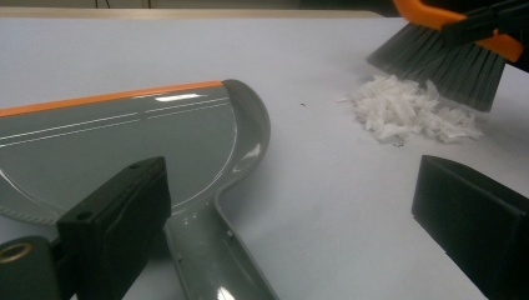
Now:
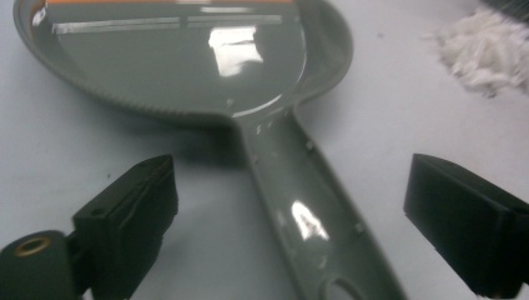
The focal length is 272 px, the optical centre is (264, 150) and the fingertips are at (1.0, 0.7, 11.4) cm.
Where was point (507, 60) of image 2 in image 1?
[404, 115]
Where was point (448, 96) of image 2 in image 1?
[364, 151]
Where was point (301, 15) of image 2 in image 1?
[230, 96]
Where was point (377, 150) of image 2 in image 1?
[307, 213]
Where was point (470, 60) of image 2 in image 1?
[378, 118]
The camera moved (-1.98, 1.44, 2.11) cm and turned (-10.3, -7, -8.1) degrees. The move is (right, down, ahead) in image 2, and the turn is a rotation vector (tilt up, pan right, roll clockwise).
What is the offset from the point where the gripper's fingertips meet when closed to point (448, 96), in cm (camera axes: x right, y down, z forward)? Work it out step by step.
Match in image 1: (364, 151)
Lens distortion: small
With the camera's turn undone = (364, 151) rotated by (10.3, 7, 8.1) degrees = (407, 118)
Disparity in x = 407 − 448 = -41 px
Pixels from centre = 407 − 264 = 143 px
Depth = (focal length × move right − pixels from centre × move ahead) / disparity = (272 × (-1.98) − 143 × 2.11) / (-41) = (-538.56 − 301.73) / (-41) = -840.29 / (-41) = 20.5 cm
Right of the camera = (x − centre x) × depth / focal length = (448 − 264) × 20.5 / 272 = 13.9 cm
Down from the camera = (y − centre y) × depth / focal length = (96 − 150) × 20.5 / 272 = -4.1 cm
From the fingertips = (right, down, depth) − fingertips = (13.9, -4.1, 20.5) − (1.0, 0.7, 11.4) = (12.9, -4.8, 9.1) cm
Between the fingers? no
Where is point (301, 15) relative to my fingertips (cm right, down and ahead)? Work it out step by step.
Match in image 1: (230, 96)
Lens distortion: small
With the camera's turn undone = (230, 96) rotated by (10.3, 7, 8.1) degrees = (274, 41)
Disparity in x = 274 − 301 = -27 px
Pixels from centre = 274 − 264 = 10 px
Depth = (focal length × move right − pixels from centre × move ahead) / disparity = (272 × (-1.98) − 10 × 2.11) / (-27) = (-538.56 − 21.1) / (-27) = -559.66 / (-27) = 20.7 cm
Right of the camera = (x − centre x) × depth / focal length = (301 − 264) × 20.7 / 272 = 2.8 cm
Down from the camera = (y − centre y) × depth / focal length = (15 − 150) × 20.7 / 272 = -10.3 cm
From the fingertips = (right, down, depth) − fingertips = (2.8, -10.3, 20.7) − (1.0, 0.7, 11.4) = (1.8, -11.0, 9.3) cm
Between the fingers? no
